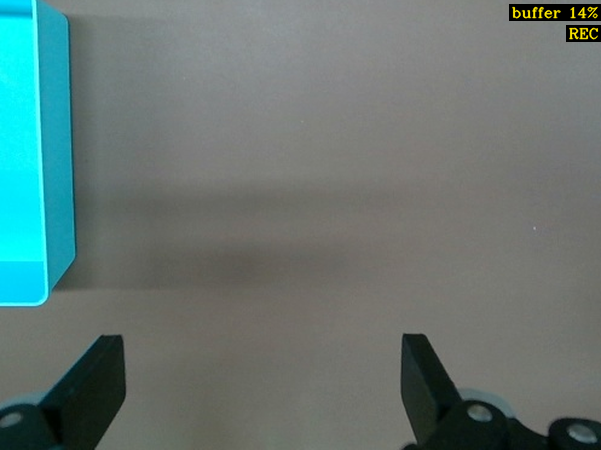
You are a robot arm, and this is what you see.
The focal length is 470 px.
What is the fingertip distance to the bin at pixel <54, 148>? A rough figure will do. About 0.43 m.
